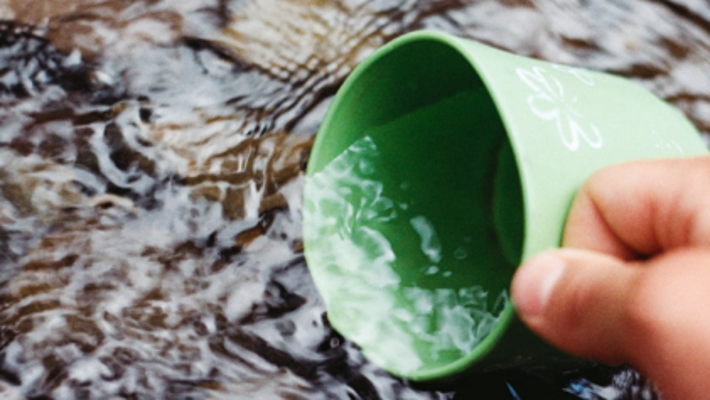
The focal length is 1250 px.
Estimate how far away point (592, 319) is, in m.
0.20
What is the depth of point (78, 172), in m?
0.32
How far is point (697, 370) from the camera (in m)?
0.19
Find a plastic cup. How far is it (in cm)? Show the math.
Pixel: (459, 194)
Opposite edges: (331, 323), (580, 70)
Size in pixels = √((580 − 331)² + (323 − 70)²) = 355 px
Actual size ≈ 8.0 cm
Depth = focal length × actual size ÷ size in pixels = 1250 × 8.0 ÷ 355 = 28.2 cm
